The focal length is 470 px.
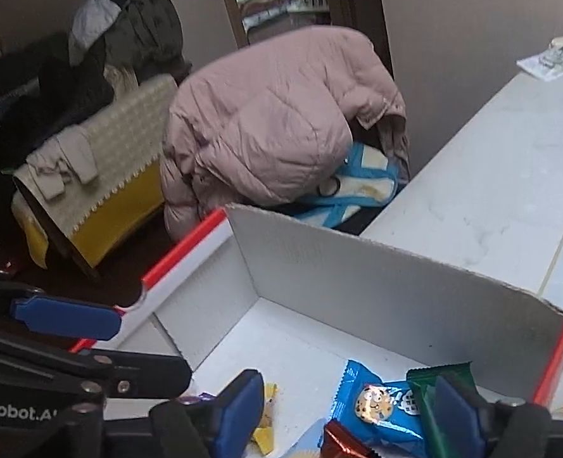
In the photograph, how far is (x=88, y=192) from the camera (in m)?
1.59

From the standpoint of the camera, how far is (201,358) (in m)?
0.39

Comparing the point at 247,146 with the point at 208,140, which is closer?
the point at 247,146

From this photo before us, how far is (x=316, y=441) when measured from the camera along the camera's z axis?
30.2cm

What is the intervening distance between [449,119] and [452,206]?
2.798ft

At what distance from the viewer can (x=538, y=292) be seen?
35.2 centimetres

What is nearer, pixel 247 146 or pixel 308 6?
pixel 247 146

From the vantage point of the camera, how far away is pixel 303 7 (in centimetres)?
296.6

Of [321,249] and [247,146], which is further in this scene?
[247,146]

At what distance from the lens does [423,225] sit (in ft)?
1.50

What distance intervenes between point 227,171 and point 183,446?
0.90 meters

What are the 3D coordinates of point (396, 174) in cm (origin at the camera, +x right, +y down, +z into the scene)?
(25.1, -12.3, 101.8)

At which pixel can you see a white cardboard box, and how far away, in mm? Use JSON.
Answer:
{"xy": [393, 260], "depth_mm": 291}

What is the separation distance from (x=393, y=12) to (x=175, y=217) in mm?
766

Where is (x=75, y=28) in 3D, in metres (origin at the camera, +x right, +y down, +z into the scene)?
(-0.913, -0.873, 1.780)

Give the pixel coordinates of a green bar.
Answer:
(446, 435)

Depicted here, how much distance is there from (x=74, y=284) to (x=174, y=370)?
1.78 metres

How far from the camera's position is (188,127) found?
1007mm

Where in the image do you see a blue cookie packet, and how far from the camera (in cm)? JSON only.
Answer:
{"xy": [386, 409], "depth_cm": 28.0}

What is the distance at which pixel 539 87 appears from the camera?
63.4 cm
